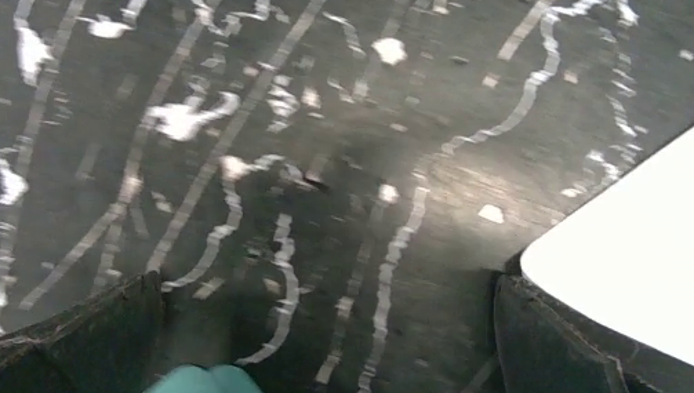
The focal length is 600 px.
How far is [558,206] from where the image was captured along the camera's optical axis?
0.151 meters

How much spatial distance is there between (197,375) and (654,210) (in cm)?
12.4

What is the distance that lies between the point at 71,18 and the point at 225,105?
45mm

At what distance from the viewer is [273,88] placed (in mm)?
152

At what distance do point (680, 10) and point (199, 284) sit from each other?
0.460 ft

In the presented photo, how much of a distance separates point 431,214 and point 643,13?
0.074 metres

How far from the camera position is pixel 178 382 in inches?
5.97

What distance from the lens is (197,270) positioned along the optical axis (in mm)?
153

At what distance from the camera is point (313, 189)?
0.500ft

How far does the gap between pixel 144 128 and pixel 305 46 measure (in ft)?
0.151

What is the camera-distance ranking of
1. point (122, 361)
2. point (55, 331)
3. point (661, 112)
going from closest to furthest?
point (55, 331) < point (122, 361) < point (661, 112)

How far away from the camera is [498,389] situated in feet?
0.497

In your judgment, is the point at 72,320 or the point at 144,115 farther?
the point at 144,115

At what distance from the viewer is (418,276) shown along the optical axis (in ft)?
0.498

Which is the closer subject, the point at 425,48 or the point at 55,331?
the point at 55,331

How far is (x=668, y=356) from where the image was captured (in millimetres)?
91

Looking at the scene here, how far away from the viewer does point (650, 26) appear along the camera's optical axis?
150 millimetres

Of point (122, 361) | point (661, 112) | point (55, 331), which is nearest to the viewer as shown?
point (55, 331)

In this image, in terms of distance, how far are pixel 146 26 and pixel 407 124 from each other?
70 millimetres

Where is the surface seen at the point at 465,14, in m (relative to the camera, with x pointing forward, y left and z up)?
(0.151, -0.030, 0.046)

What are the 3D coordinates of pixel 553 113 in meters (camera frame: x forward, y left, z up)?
(0.151, -0.052, 0.021)

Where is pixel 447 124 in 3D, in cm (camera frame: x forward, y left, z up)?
(15.2, -2.5, 1.8)

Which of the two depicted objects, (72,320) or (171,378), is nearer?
(72,320)
